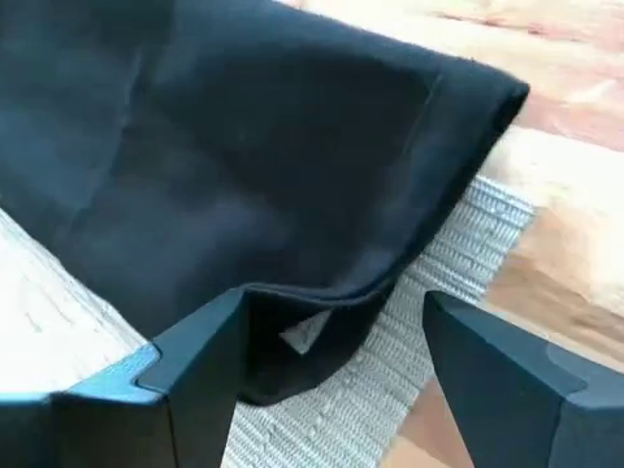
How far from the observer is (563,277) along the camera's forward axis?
0.340 ft

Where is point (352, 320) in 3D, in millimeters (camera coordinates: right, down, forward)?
(11, 24, 119)

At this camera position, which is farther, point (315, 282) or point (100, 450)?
point (315, 282)

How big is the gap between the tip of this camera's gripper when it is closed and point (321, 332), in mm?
13

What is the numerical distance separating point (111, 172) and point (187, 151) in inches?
1.63

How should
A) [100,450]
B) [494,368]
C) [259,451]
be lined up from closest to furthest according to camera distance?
[100,450] → [494,368] → [259,451]

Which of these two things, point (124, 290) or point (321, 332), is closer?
point (321, 332)

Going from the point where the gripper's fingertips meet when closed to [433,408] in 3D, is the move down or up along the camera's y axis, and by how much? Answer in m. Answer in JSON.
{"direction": "down", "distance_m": 0.028}

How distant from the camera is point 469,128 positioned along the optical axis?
106mm

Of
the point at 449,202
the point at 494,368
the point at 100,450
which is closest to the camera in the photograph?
the point at 100,450

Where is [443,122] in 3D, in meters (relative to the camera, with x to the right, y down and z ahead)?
(0.034, -0.028, 0.109)

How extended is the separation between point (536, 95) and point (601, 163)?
0.90 inches

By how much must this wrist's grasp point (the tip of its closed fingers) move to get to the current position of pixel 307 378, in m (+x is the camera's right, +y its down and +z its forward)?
(-0.009, 0.022, 0.010)

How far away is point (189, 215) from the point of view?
146mm

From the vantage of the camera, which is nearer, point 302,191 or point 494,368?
point 494,368

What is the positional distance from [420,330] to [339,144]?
0.057 metres

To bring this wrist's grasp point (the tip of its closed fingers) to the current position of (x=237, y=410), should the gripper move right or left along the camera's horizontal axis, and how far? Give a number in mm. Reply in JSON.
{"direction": "left", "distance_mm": 32}

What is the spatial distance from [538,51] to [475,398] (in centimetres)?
8.7

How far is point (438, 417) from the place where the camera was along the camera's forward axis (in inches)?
4.44

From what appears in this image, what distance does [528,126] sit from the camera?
4.29 inches

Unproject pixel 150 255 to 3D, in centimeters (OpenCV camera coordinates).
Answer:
(-5.9, 0.8, 15.0)

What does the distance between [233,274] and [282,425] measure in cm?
5.0

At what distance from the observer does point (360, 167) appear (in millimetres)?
120

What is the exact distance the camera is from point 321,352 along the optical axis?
0.393 feet

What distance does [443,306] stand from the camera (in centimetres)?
9.5

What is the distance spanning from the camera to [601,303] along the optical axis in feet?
0.327

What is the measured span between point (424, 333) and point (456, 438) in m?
0.032
